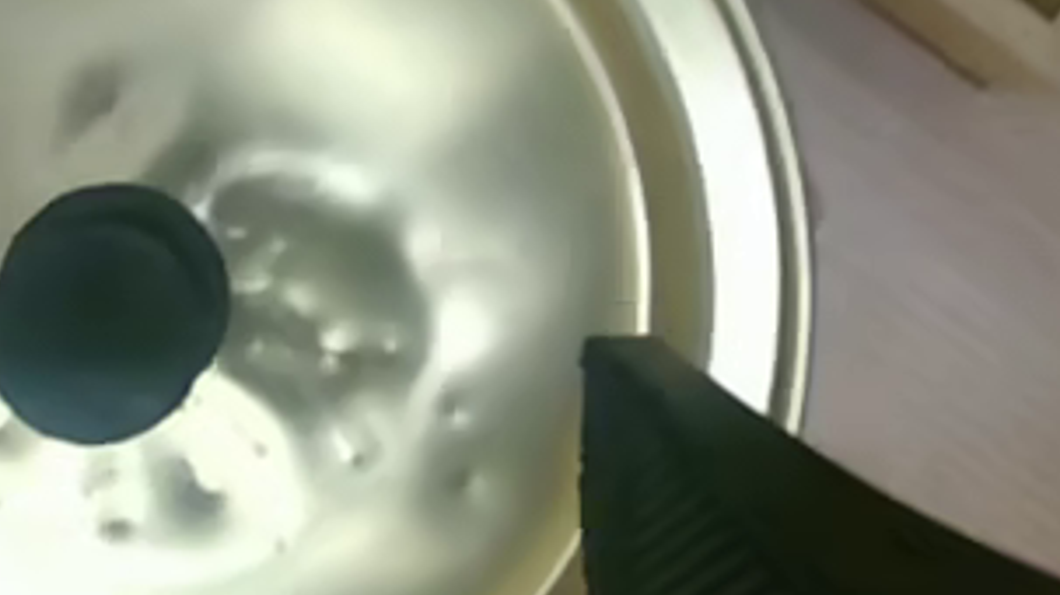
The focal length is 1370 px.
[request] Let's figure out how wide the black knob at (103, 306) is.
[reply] 25 mm
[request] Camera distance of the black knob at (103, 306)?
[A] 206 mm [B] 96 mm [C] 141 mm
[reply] [C]
